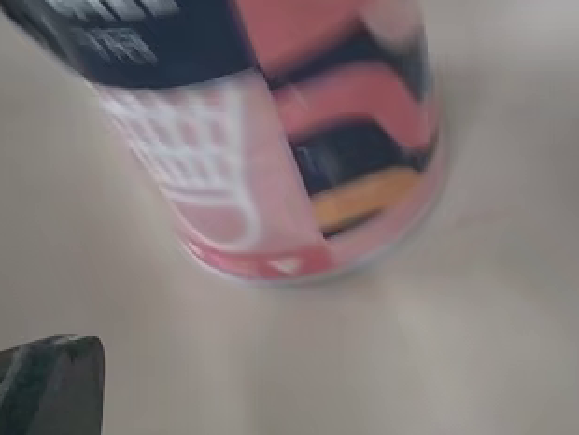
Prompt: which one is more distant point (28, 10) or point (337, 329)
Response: Point (337, 329), by depth.

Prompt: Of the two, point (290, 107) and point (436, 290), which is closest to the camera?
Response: Point (290, 107), I think.

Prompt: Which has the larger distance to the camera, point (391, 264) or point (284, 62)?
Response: That would be point (391, 264).

